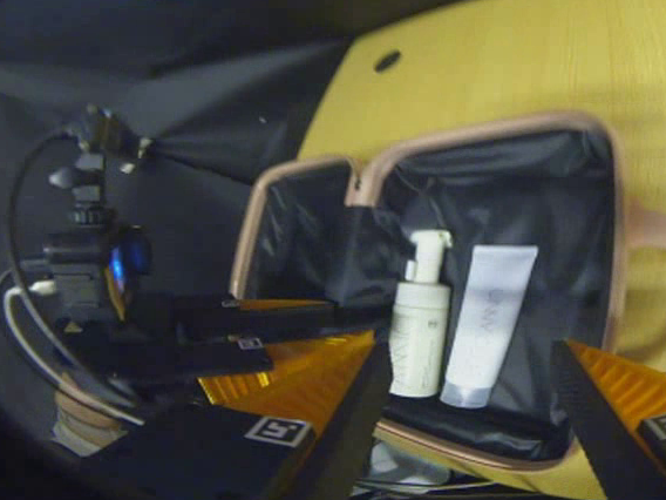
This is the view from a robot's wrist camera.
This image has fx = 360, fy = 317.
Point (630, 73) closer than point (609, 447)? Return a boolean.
false
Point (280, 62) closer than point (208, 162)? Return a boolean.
true
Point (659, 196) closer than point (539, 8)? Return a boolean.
true
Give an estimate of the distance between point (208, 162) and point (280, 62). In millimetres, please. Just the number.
330
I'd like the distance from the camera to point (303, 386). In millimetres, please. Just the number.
119
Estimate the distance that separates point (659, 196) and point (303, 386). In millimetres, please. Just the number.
361
